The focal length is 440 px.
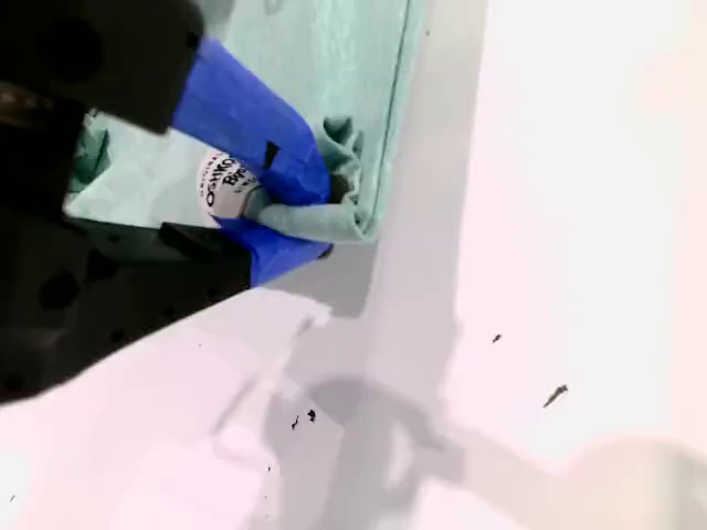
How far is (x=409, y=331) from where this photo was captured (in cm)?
11.5
